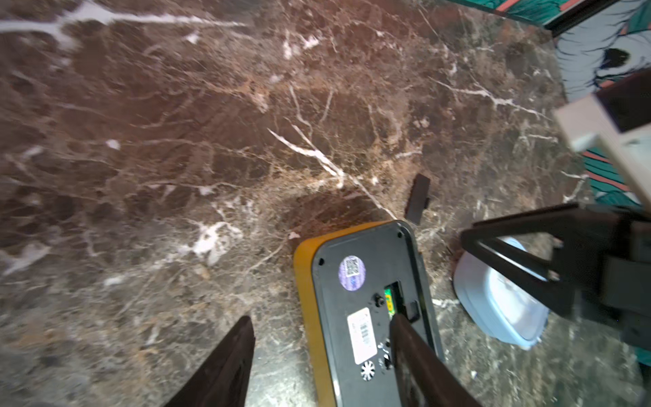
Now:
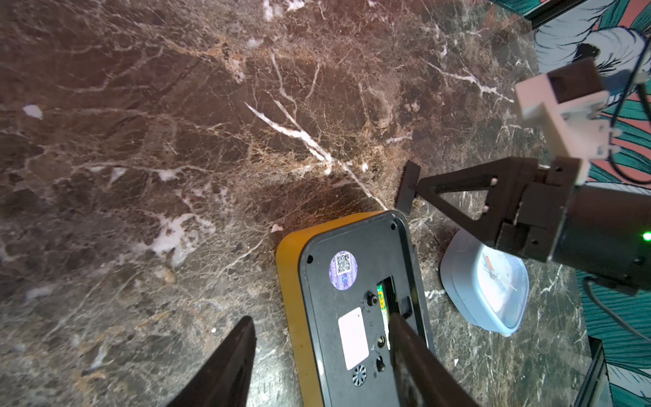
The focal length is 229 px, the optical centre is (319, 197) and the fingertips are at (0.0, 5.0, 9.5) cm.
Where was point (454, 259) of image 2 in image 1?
[466, 269]
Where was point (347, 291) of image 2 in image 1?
[355, 292]
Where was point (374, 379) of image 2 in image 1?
[382, 376]
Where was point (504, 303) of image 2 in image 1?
[522, 315]
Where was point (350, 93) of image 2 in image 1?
[360, 114]
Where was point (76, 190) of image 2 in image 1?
[140, 203]
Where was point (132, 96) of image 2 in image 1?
[180, 129]
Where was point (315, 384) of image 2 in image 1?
[327, 376]
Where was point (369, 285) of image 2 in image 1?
[376, 287]
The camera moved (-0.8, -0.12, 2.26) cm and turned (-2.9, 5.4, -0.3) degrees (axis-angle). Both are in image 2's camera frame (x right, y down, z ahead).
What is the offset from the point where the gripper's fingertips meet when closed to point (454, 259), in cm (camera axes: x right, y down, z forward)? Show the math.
Same point in image 1: (466, 269)
Lens distortion: small
Corrected for the turn = (466, 269) rotated by (2.9, -5.4, 0.3) degrees = (435, 254)
Disparity in x = 435 - 454 = -19 px
Pixels from centre = 435 - 319 = 116 px
Depth = (focal length * move right - pixels from centre * move ahead) / disparity = (229 * (-0.8) - 116 * 2.26) / (-19) = (-183.2 - 262.16) / (-19) = -445.36 / (-19) = 23.4 cm
Right of the camera ~ 13.8 cm
Down from the camera ~ 6.0 cm
Offset = (right, down, depth) - fingertips = (13.8, 6.0, 23.4) - (0.0, 5.0, 9.5) = (13.8, 1.0, 13.9) cm
Between the fingers? no
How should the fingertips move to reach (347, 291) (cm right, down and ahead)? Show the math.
Same point in image 1: (355, 292)
Lens distortion: small
Corrected for the turn = (355, 292) rotated by (2.9, -5.4, 0.3) degrees = (332, 278)
Disparity in x = 332 - 347 = -15 px
Pixels from centre = 332 - 319 = 13 px
Depth = (focal length * move right - pixels from centre * move ahead) / disparity = (229 * (-0.8) - 13 * 2.26) / (-15) = (-183.2 - 29.38) / (-15) = -212.58 / (-15) = 14.2 cm
Right of the camera ~ 1.7 cm
Down from the camera ~ 5.4 cm
Offset = (right, down, depth) - fingertips = (1.7, 5.4, 14.2) - (0.0, 5.0, 9.5) = (1.7, 0.4, 4.7) cm
Between the fingers? no
